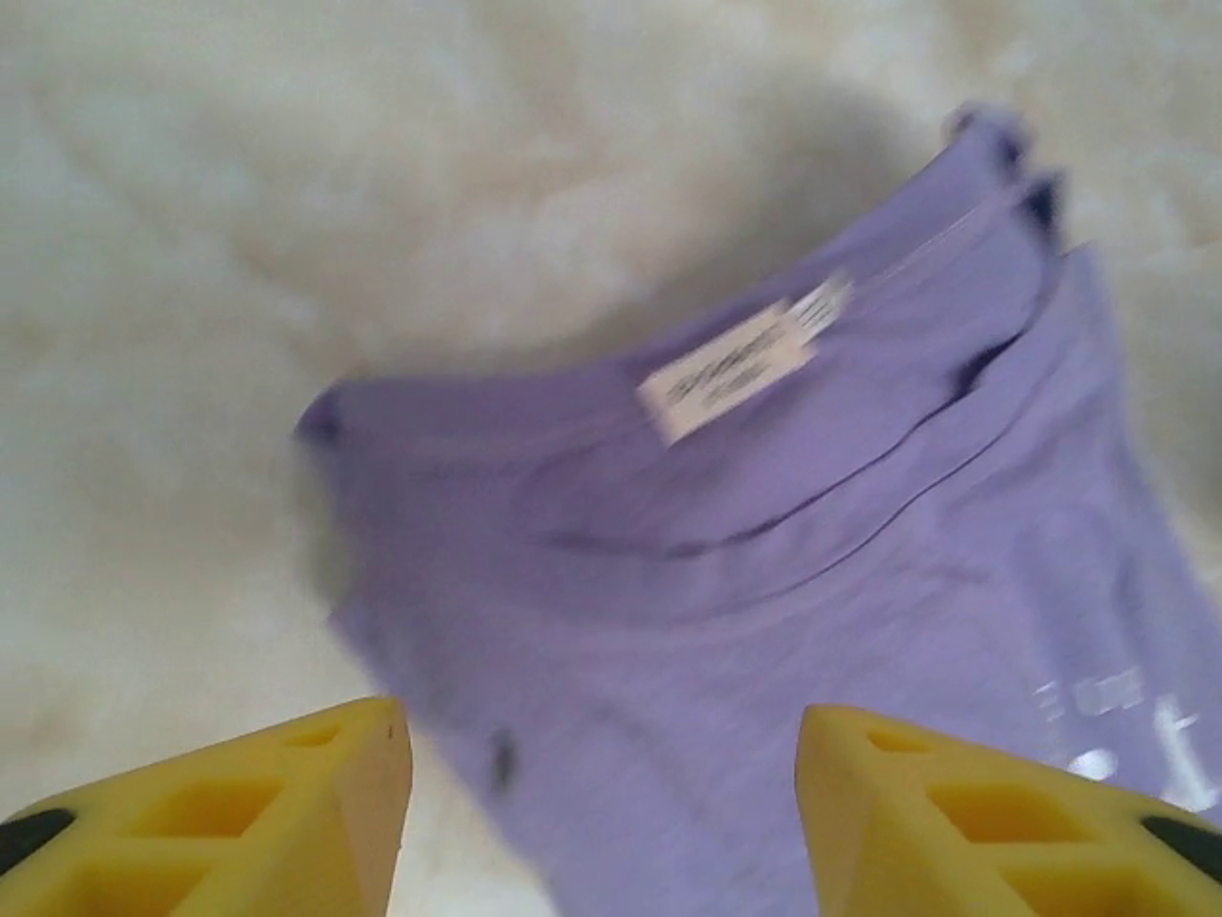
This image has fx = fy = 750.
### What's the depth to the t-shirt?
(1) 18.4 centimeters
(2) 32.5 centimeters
1

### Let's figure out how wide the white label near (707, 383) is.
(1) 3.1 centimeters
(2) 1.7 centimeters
2

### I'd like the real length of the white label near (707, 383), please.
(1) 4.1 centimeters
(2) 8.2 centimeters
1

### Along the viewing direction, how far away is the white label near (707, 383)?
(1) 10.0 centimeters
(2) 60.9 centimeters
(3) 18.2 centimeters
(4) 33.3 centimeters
3

